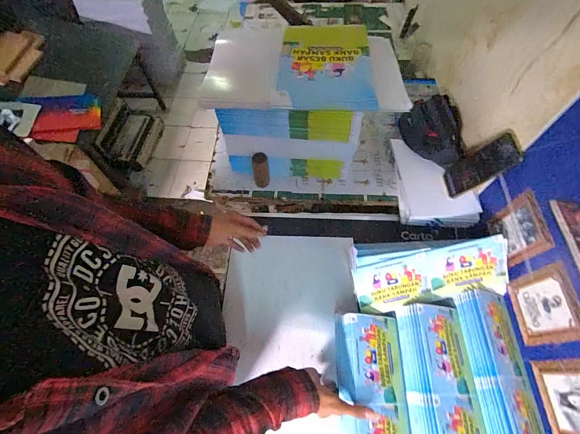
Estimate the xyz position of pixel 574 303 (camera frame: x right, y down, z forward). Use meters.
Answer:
(0.464, 0.142, 0.473)

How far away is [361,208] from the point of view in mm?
801

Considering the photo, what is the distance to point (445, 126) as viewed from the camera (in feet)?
2.489

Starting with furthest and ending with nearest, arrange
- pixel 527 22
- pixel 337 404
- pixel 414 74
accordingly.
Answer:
pixel 414 74, pixel 527 22, pixel 337 404

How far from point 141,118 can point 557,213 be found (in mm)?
2356

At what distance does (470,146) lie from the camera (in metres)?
0.778

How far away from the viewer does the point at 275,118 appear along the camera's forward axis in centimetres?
63.3

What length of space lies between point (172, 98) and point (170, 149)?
1.632 ft

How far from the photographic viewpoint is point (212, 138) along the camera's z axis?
2068 millimetres

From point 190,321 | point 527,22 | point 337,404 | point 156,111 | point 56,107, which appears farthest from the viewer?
point 156,111

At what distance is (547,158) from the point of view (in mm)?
544

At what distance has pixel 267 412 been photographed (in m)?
0.435

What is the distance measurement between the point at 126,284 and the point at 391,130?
0.834 meters

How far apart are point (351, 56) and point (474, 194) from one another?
0.436 metres

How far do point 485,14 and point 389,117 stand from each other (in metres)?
0.331

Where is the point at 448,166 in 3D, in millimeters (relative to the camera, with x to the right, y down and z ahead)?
(400, -127, 729)

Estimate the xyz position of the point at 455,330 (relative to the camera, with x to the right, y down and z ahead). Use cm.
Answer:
(33.6, 23.1, 58.7)

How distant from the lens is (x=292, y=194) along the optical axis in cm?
80.4

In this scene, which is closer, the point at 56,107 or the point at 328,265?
the point at 328,265

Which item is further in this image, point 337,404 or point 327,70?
point 327,70

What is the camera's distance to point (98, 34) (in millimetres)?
2114

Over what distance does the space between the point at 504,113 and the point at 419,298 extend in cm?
46.0

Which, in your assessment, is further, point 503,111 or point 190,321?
point 503,111
